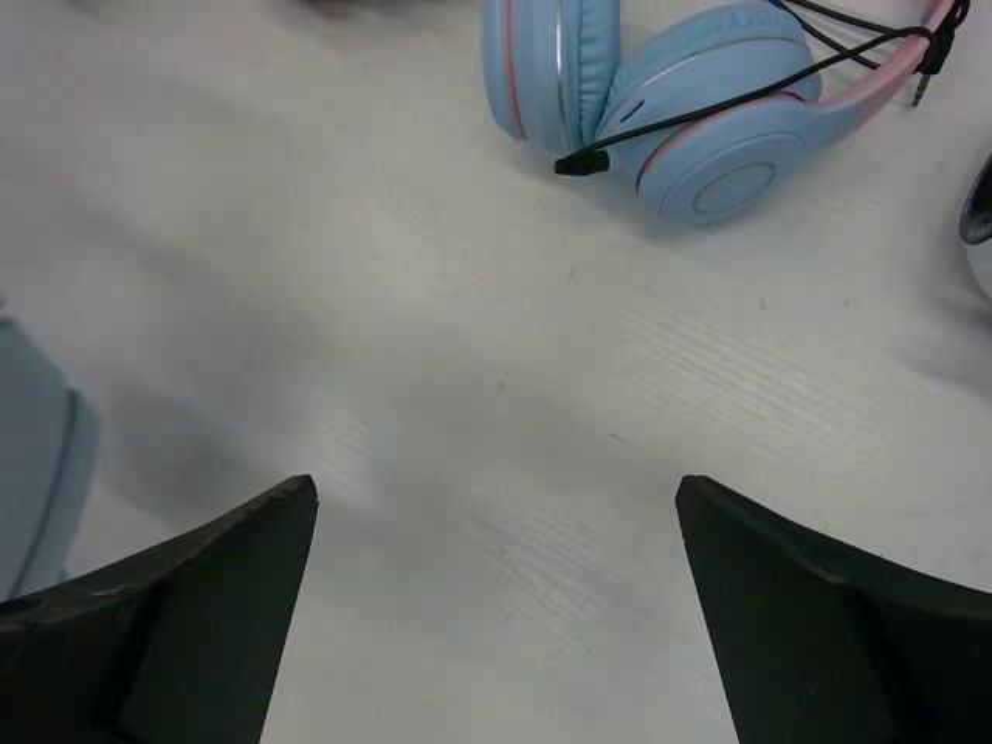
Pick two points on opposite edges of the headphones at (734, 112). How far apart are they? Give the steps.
Real size: about 15.1 cm
Edges: (492, 112), (876, 112)
Size in the image = 876 - 492 = 384 px
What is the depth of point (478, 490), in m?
0.297
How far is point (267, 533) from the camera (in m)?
0.118
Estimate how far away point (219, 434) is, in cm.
33.3
